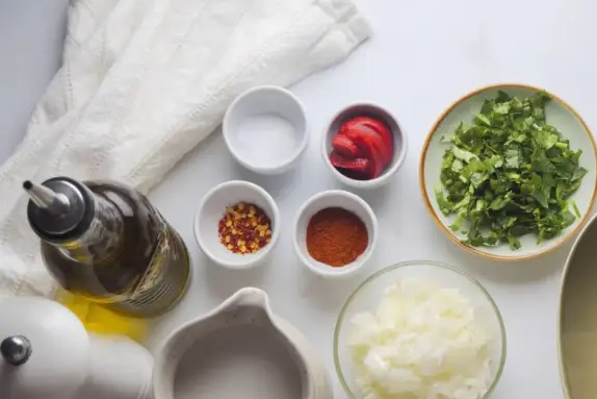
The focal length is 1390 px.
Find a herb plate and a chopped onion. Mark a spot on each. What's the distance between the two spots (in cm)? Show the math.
Herb plate: pixel (554, 120), depth ≈ 92.8 cm
Chopped onion: pixel (421, 353), depth ≈ 85.4 cm
Offset in the image plane ≈ 17.7 cm
Depth offset = 92.8 − 85.4 = 7.4 cm
Straight-line distance = √(offset in the image plane² + depth offset²) = √(17.7² + 7.4²) = 19.2 cm
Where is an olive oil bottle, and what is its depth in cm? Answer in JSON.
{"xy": [108, 245], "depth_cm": 80.9}
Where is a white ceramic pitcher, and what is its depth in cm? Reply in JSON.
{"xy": [240, 398], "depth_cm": 84.7}
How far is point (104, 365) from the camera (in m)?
0.831
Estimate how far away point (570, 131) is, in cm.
92.6
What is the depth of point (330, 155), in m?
0.914
